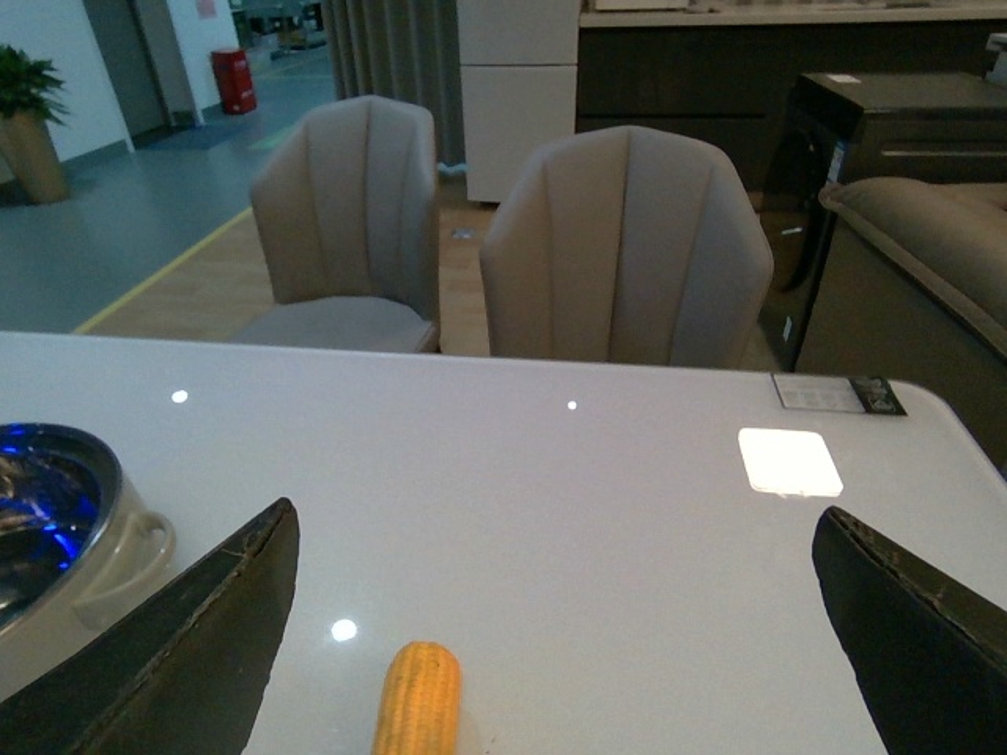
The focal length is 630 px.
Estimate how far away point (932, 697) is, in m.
0.076
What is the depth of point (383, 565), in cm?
53.6
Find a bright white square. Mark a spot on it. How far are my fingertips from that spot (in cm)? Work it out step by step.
Where the fingertips would meet: at (553, 525), depth ≈ 10.0 cm
Bright white square: at (789, 463), depth ≈ 64.9 cm
Forward = object depth - fingertip depth = 64.9 - 10.0 = 54.9 cm
Right of the fingertips ≈ 28.9 cm
Down from the fingertips ≈ 5.9 cm
Total distance = √(forward² + right² + down²) = √(54.9² + 28.9² + 5.9²) = 62.3 cm
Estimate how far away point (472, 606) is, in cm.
49.6
